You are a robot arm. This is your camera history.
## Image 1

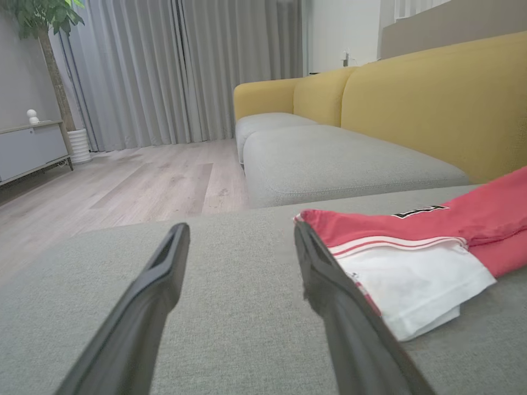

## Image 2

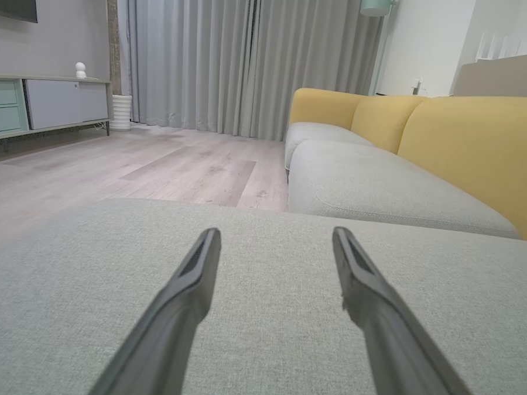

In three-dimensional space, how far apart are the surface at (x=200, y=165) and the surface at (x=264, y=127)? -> 180.5 cm.
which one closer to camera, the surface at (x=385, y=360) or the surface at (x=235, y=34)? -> The surface at (x=385, y=360).
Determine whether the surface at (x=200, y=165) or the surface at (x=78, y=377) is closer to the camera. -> The surface at (x=78, y=377).
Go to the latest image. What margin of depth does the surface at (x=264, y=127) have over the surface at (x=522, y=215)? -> 301.8 cm.
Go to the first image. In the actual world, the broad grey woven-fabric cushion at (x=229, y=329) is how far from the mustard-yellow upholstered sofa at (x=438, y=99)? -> 100.5 cm.
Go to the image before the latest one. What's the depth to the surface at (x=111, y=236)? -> 42.3 cm.
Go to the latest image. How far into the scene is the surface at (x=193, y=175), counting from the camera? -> 190.0 cm.
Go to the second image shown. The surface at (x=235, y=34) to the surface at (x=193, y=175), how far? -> 237.2 cm.
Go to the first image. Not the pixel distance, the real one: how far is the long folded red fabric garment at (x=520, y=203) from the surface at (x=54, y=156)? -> 299.5 cm.
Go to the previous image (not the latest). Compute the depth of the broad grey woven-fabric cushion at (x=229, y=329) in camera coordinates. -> 22.8 cm.
